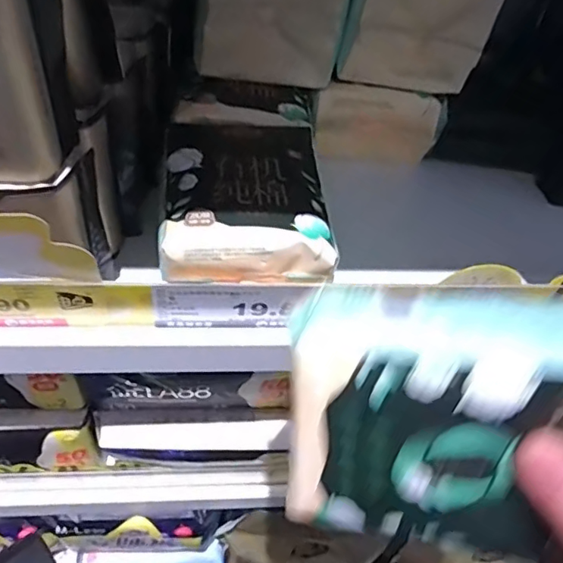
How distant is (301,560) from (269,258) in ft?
1.48

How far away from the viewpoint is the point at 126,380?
37.6 cm

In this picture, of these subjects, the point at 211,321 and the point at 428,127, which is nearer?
the point at 211,321

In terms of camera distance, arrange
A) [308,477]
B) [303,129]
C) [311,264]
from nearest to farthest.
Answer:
[308,477] < [311,264] < [303,129]

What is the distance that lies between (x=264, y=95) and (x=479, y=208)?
181 mm

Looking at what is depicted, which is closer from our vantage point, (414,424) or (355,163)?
(414,424)

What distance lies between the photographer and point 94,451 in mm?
436

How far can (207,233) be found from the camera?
0.26m

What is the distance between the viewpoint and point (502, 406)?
17.4cm

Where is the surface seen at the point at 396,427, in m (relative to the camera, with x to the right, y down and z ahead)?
(0.040, 0.051, 0.184)

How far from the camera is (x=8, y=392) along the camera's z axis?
387 millimetres

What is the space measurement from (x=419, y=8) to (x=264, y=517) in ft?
1.54

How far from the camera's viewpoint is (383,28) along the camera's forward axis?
0.36 meters

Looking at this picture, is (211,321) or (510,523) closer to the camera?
(510,523)

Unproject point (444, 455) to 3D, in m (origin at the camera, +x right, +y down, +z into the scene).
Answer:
(0.057, 0.061, 0.186)

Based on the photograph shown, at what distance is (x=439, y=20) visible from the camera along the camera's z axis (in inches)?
13.91

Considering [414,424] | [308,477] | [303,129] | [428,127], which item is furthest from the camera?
[428,127]

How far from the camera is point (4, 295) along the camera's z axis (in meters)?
0.26

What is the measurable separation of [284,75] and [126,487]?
37.3cm

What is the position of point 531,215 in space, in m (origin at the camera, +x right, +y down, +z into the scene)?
(0.185, -0.048, 0.412)

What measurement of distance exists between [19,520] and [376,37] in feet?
1.70

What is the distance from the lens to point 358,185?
1.328ft

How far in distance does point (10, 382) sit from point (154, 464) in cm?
14.2
